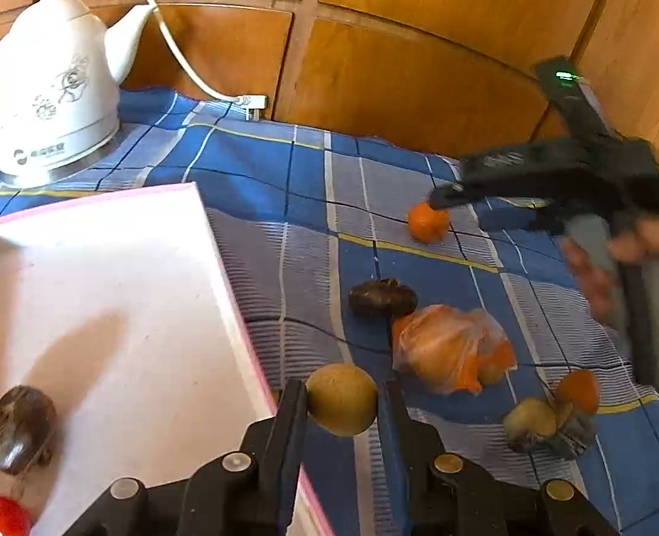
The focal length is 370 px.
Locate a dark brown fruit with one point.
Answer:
(19, 429)

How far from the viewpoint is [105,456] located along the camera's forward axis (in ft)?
0.46

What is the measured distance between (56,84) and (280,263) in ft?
0.84

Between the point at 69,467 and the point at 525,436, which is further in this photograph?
the point at 525,436

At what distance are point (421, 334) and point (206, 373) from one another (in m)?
0.12

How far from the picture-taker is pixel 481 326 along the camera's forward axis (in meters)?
0.20

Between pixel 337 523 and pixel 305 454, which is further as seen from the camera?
pixel 305 454

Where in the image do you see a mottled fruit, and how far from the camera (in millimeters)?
(539, 424), 192 millimeters

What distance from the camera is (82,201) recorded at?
0.22 metres

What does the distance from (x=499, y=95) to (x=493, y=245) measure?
255mm

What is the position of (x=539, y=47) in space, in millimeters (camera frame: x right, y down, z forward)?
(292, -320, 397)

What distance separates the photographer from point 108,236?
0.24 meters

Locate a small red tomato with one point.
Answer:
(6, 521)

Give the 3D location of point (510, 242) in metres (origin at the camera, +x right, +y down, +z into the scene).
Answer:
(0.204, -0.031, 0.386)

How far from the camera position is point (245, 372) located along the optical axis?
0.18 meters

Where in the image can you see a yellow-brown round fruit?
(343, 399)

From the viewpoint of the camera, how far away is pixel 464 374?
7.18 inches

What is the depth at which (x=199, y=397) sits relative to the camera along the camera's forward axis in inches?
6.93

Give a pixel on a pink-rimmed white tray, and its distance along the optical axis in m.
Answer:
(114,260), 0.225 m

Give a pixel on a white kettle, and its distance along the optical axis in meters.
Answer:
[54, 96], 0.229 meters

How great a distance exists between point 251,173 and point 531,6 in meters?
0.44

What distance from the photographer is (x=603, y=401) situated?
248 mm

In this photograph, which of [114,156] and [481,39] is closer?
[114,156]
